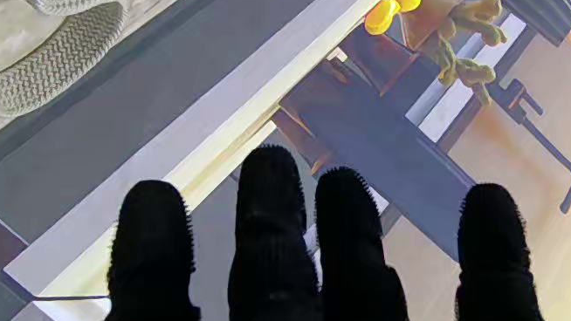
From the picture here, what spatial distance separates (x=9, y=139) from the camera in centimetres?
42.6

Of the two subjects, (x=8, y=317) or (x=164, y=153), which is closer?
(x=8, y=317)

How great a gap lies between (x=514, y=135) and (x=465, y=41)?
0.13 m

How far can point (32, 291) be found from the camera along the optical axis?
0.40 meters

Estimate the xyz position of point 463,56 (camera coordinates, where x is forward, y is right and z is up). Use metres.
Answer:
(0.535, 0.210, 0.123)

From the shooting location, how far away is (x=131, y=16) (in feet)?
1.44

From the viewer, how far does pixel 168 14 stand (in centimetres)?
47.8

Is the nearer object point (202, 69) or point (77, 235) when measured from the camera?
point (77, 235)

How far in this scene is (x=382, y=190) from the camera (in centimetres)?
46.5

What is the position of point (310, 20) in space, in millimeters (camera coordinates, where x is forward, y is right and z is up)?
(506, 29, 148)

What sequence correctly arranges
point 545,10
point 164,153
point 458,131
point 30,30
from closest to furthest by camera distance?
point 30,30
point 164,153
point 458,131
point 545,10

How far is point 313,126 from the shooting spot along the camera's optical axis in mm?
474

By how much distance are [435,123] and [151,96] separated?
0.28m

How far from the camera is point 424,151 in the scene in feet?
1.60

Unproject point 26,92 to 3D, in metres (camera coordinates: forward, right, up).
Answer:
(0.350, -0.169, 0.045)

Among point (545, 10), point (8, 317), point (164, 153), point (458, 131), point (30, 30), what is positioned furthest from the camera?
point (545, 10)

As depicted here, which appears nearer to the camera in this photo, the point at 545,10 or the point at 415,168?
the point at 415,168

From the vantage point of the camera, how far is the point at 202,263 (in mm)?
423

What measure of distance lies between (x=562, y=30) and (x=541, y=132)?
167 millimetres

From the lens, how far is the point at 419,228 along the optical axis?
46.1 cm

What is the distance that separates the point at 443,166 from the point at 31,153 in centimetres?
37.6

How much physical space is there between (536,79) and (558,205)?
16.0cm

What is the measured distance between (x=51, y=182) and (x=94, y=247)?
0.07 meters
